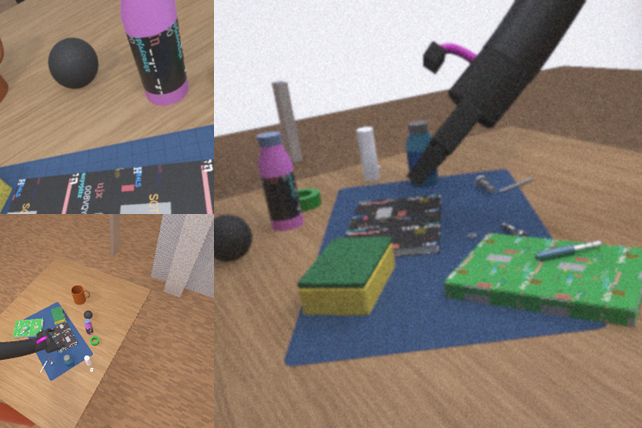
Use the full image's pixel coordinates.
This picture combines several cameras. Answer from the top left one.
Identify the one closer to the camera: the ball @ (73, 63) or the point at (9, 48).

ball @ (73, 63)

If I'm looking through this camera, how far away is the point at (111, 185)? In centimetres, please. Round it. Just the number.

21

Figure out whether the point at (13, 73) or the bottle @ (152, 31) is nearer the camera.

bottle @ (152, 31)

What distance is there between the ball @ (73, 63) and the bottle @ (152, 31)? In centimetres, please. Round it. Just the number.

11

Where along the depth axis is the point at (28, 202), counting from the camera? In centimetres, please. Round it. Just the number.

22

